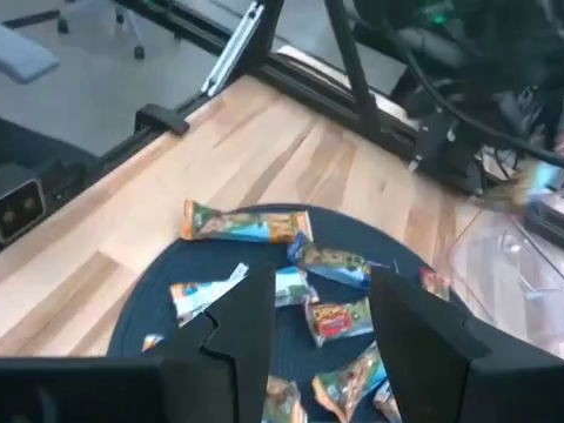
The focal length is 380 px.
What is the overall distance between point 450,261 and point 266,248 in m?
0.25

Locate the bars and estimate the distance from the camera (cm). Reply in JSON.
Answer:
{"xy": [299, 270], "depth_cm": 37.2}

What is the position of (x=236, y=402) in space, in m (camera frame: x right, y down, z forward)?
(-0.007, 0.030, 0.061)

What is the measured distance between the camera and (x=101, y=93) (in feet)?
5.82

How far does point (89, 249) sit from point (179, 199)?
0.341 ft

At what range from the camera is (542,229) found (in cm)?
60.8

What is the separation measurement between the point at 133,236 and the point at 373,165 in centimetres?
37.1

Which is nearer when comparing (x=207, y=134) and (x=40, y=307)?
(x=40, y=307)

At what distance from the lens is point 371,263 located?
0.41 metres

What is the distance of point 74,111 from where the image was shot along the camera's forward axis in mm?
1638

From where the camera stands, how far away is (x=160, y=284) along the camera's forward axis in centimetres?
32.8

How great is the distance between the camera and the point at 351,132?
0.63m

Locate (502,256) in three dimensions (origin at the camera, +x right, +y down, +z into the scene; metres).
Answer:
(0.311, 0.064, 0.533)

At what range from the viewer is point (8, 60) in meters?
0.67

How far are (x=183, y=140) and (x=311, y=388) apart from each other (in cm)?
32.0

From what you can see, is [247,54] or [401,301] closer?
[401,301]

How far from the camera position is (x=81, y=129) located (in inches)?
62.15

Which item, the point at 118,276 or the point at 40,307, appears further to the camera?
the point at 118,276
